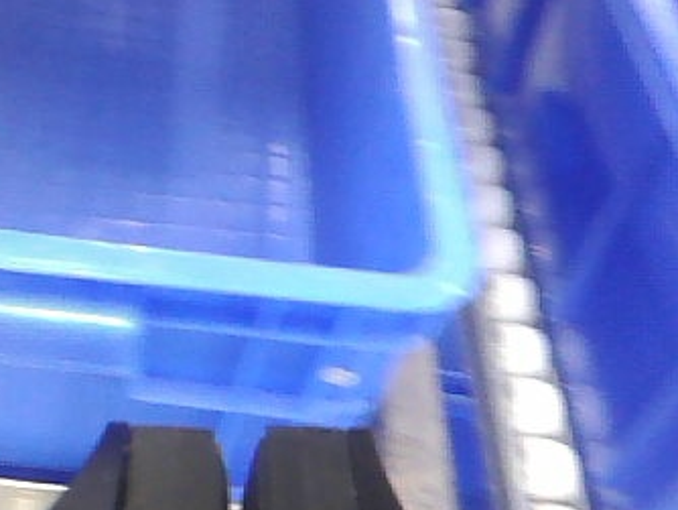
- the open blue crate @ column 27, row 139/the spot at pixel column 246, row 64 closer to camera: the open blue crate @ column 27, row 139
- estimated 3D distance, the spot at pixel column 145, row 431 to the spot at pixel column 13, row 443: 28 centimetres
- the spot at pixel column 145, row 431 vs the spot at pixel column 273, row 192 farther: the spot at pixel column 273, row 192
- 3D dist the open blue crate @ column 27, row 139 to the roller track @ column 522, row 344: 29 centimetres
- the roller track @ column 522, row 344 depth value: 55 centimetres
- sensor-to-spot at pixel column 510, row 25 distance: 63 centimetres
